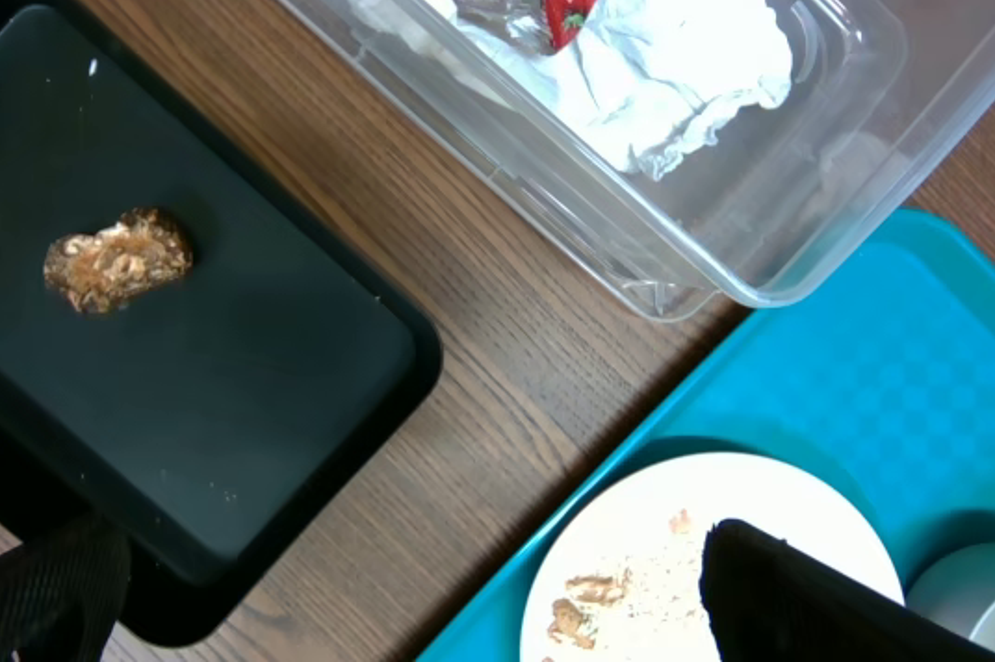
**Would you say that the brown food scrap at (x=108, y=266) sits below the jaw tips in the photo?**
No.

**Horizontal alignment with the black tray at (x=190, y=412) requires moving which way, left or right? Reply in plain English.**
In the photo, the black tray at (x=190, y=412) is found to the left of the gripper.

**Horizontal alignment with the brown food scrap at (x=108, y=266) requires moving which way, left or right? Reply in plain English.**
In the photo, the brown food scrap at (x=108, y=266) is found to the left of the gripper.

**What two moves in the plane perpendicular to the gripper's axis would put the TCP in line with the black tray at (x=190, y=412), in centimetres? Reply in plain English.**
To center the black tray at (x=190, y=412) on the tool axis, the gripper moves 11.2 cm to the left and 9.5 cm down.

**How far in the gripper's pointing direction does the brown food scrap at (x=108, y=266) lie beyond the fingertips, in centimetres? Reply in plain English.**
Only counting the approach direction, the brown food scrap at (x=108, y=266) is forward of the fingertip plane by 18.6 cm.

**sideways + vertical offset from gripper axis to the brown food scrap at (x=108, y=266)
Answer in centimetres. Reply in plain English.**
To center the brown food scrap at (x=108, y=266) on the tool axis, the gripper moves 14.0 cm to the left and 2.2 cm down.

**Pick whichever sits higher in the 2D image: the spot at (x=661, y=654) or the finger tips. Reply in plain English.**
The finger tips are higher in the 2D image.

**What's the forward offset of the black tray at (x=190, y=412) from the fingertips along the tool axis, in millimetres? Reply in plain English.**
Ignoring sideways offset, the black tray at (x=190, y=412) is ahead of the fingertips along the approach axis by 177 mm.

